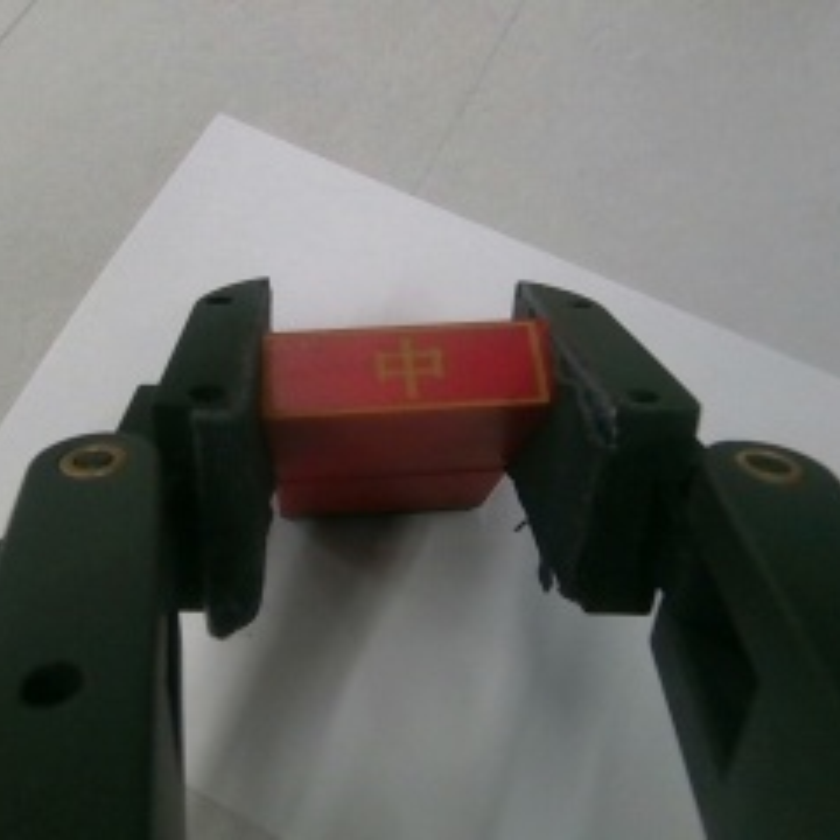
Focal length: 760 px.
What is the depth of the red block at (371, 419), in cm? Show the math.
Physical span: about 2.9 cm
Endpoints: (268, 424), (544, 412)
Apparent span = sqrt((544 - 268)^2 + (424 - 412)^2) = 276 px
Distance = focal length * physical span / apparent span = 760 * 2.9 / 276 = 8.0 cm
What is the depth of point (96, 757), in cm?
4.5
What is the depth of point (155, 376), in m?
0.129
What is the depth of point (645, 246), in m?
0.140
